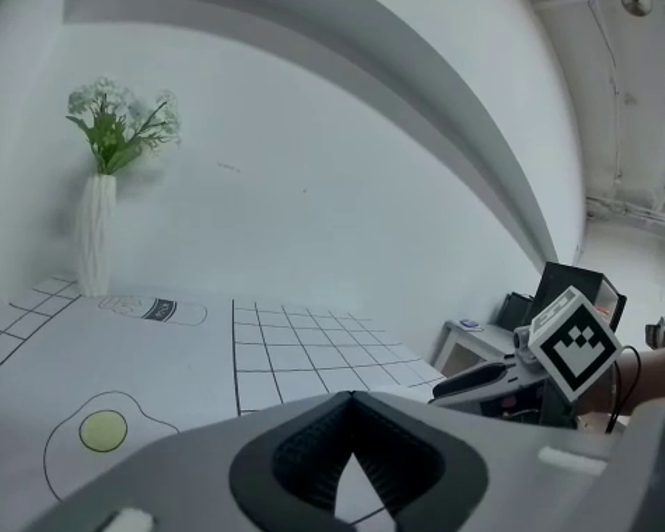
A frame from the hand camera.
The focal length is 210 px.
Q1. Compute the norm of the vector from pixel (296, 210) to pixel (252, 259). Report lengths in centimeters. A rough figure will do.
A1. around 15 centimeters

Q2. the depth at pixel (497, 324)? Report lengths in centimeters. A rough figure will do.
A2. around 107 centimeters

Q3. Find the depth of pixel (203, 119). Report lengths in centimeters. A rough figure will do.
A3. around 35 centimeters

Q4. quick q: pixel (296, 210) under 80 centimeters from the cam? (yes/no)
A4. yes

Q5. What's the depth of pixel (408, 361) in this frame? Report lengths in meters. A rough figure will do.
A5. around 0.40 meters

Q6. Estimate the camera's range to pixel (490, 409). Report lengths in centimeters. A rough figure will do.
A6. around 14 centimeters

